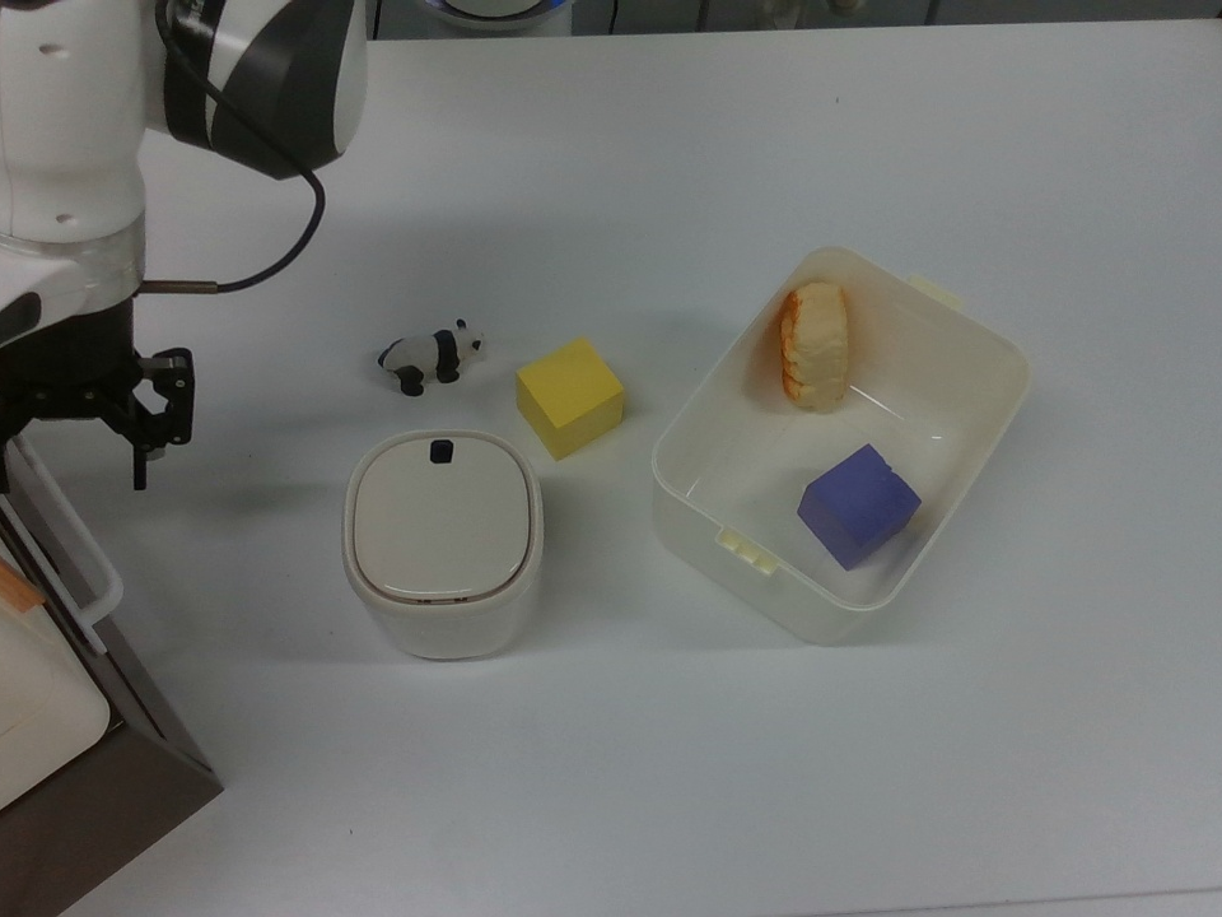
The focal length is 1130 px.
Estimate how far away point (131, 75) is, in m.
0.517
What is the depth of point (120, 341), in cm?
62.9
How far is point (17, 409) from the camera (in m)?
0.651
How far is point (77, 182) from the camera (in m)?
0.531
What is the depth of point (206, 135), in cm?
59.5
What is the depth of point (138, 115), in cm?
53.4
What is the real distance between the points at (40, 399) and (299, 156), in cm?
21.0
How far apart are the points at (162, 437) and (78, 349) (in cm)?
11.5
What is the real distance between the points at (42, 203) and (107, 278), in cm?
5.4
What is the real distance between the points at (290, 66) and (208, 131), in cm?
6.2
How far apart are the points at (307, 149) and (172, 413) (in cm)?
19.8
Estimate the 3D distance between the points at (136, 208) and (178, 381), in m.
0.131
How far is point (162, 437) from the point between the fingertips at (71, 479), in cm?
7.0
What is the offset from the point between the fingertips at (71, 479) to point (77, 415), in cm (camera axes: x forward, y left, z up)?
-5.3, -2.7, 3.9
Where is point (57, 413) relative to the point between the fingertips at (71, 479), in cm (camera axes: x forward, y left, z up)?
-5.8, -1.8, 4.0
